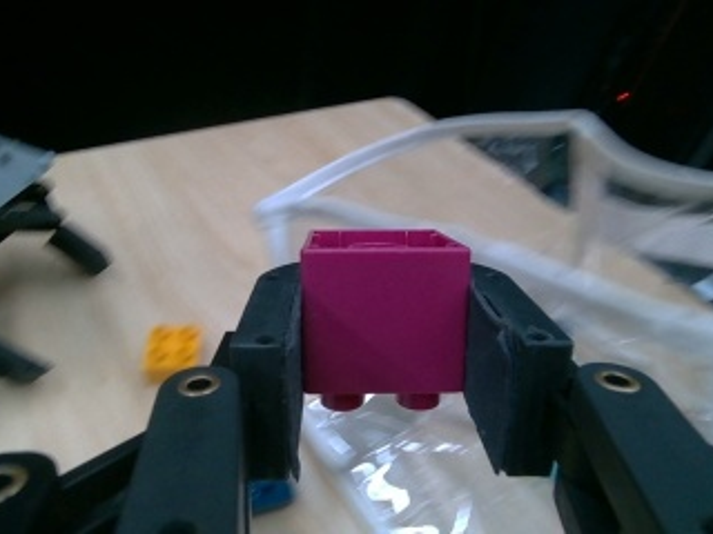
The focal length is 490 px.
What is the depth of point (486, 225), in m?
0.48
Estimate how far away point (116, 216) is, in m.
0.41
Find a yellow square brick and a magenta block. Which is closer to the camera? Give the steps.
Yellow square brick: pixel (172, 352), depth ≈ 29.5 cm
Magenta block: pixel (384, 277), depth ≈ 9.2 cm
Compare the depths: 9.2 < 29.5
Closer: magenta block
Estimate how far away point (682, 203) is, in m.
0.25
